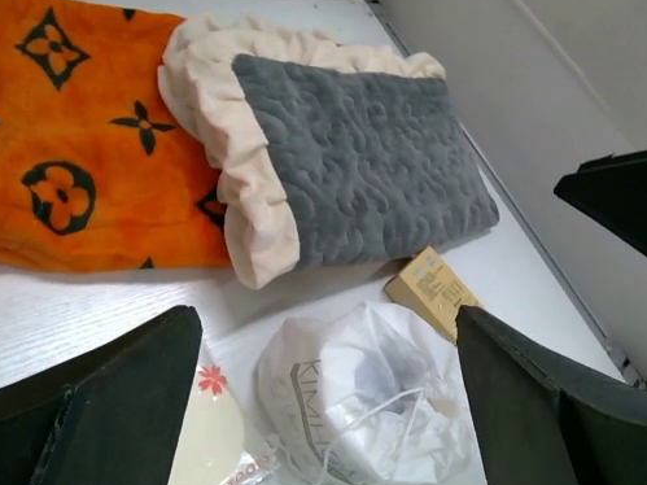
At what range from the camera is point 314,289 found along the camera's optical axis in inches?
18.43

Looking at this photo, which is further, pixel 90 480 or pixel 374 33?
pixel 374 33

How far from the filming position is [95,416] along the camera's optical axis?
0.089 meters

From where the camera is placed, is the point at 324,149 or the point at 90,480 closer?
the point at 90,480

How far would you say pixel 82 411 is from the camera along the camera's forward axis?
85 mm

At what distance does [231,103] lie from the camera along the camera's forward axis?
0.411 m

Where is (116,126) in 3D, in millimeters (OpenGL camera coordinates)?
(-162, 91, -407)

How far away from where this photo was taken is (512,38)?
0.722 m

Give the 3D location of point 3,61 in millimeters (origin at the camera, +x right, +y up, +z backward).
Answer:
(-242, 137, -397)

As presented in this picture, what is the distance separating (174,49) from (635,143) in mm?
571

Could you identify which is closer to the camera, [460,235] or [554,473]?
[554,473]

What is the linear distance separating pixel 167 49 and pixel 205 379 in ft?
0.962

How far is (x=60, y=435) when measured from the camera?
0.079m

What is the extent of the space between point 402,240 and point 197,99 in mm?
224

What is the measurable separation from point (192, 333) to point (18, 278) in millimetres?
270

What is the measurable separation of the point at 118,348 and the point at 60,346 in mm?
275

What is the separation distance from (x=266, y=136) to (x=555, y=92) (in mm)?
486

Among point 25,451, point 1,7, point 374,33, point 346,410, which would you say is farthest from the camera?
point 374,33

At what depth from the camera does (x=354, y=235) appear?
436mm

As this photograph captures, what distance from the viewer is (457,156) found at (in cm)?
60.4

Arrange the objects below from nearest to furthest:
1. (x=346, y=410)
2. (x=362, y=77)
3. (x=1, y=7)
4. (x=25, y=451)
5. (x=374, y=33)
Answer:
(x=25, y=451) < (x=346, y=410) < (x=1, y=7) < (x=362, y=77) < (x=374, y=33)

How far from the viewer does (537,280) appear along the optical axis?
0.645 metres

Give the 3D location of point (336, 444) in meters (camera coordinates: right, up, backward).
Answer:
(0.008, -0.126, -0.313)
